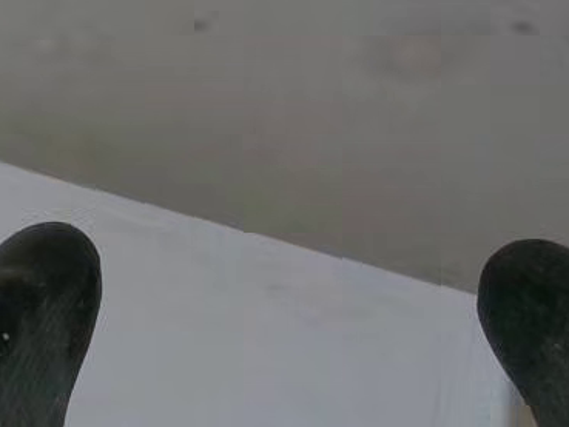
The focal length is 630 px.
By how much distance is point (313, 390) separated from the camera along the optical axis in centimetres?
28.0

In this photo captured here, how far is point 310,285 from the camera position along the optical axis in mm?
356

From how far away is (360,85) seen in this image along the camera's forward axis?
44.0cm

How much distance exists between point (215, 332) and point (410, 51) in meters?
0.23

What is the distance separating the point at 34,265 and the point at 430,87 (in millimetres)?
376

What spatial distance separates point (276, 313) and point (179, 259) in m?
0.07

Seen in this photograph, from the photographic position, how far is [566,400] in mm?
83

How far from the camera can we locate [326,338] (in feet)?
1.04

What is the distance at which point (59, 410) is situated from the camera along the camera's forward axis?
84 millimetres

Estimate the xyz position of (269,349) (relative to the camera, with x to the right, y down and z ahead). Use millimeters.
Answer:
(-7, 65, 304)

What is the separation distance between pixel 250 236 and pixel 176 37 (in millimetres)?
188

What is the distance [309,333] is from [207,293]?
6.1 cm

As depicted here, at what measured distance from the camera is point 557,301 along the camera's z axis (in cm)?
8.4

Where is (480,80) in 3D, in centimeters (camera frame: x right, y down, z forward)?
(12.6, -8.6, 40.8)

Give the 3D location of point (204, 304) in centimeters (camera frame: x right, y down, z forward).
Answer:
(-4.2, 4.8, 33.2)

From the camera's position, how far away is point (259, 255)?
1.252ft

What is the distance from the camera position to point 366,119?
0.45 metres
